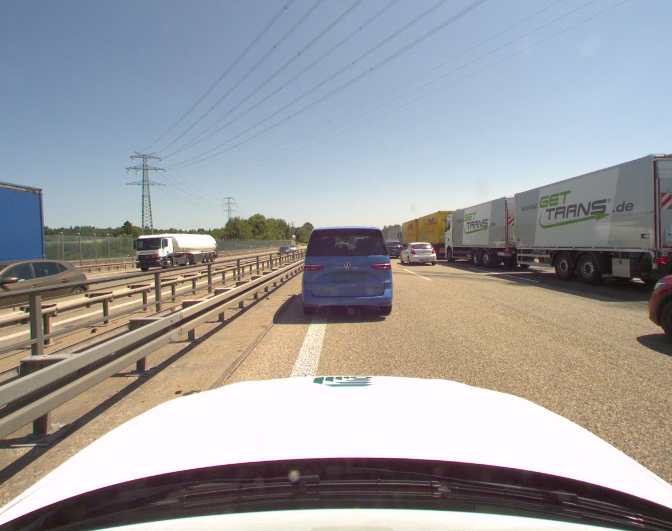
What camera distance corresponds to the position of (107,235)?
120 feet

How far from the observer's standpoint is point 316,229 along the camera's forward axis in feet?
23.6

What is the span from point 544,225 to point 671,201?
16.5 feet

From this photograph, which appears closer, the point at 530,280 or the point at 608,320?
the point at 608,320

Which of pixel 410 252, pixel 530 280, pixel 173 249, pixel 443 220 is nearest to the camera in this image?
pixel 530 280

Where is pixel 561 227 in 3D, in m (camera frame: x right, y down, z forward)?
(8.23, -1.40, 12.93)

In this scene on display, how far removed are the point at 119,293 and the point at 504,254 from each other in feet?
53.6

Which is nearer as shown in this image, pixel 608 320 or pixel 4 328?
pixel 4 328

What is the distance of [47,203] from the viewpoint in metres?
13.1

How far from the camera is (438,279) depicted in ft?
46.1

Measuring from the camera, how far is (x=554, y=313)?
7.39m

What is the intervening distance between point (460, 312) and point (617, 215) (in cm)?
659

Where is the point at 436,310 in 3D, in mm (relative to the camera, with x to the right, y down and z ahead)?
(2225, 977, 7981)

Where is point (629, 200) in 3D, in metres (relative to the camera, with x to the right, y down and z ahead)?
(8.20, -1.79, 9.87)

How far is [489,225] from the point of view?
63.3 feet

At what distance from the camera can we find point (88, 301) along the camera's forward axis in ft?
20.5

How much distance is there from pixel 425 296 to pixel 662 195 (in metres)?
6.53

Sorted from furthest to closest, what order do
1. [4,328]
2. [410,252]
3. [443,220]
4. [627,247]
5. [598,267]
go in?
[443,220]
[410,252]
[598,267]
[627,247]
[4,328]

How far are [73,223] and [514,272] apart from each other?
19028 millimetres

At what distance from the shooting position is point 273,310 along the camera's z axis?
7.90 meters

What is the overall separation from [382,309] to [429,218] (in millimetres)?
26612

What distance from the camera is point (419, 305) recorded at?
8550 millimetres

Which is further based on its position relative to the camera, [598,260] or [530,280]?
[530,280]
